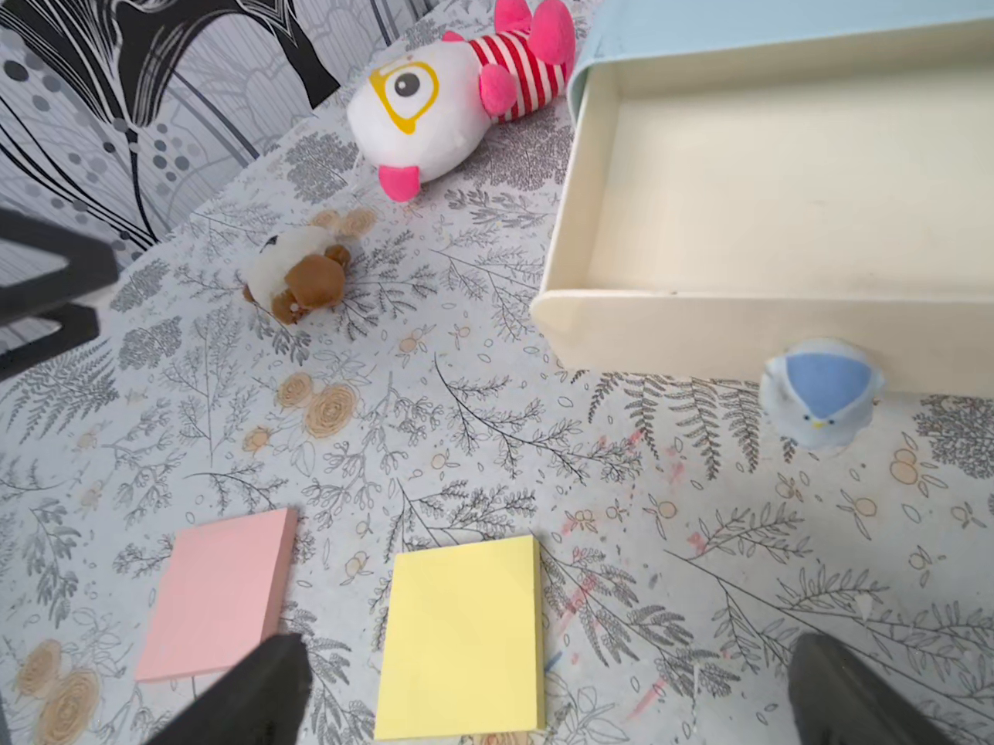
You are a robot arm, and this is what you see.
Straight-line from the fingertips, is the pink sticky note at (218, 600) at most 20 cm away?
no

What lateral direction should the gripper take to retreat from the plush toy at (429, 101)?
right

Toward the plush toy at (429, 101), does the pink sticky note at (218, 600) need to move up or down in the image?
up

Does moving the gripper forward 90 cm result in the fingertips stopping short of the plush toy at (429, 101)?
no

